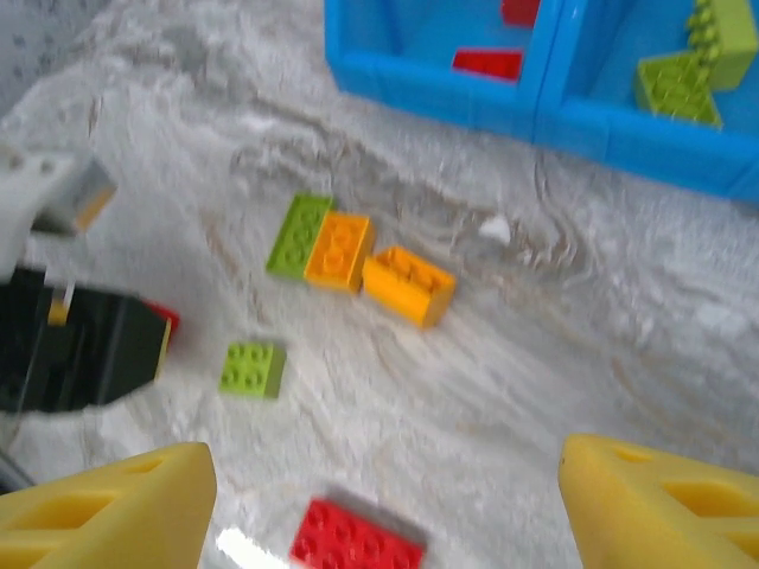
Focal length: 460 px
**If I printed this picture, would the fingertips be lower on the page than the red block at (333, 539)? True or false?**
False.

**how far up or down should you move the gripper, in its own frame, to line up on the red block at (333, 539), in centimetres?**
The up/down offset of the red block at (333, 539) from the tool axis, in the end effector's frame, is 14.6 cm down.

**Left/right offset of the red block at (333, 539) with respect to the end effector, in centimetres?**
I'd say 2.5 cm to the left.

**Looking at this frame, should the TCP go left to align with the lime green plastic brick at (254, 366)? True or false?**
true

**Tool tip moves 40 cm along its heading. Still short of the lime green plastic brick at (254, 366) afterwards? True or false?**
false

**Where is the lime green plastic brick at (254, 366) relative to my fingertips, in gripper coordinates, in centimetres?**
Shift 7.8 cm to the left, 9.4 cm down and 16.5 cm forward.

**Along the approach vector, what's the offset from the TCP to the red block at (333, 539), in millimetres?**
About 87 mm, forward only.

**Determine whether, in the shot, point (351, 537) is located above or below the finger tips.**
In the shot, point (351, 537) is below the finger tips.

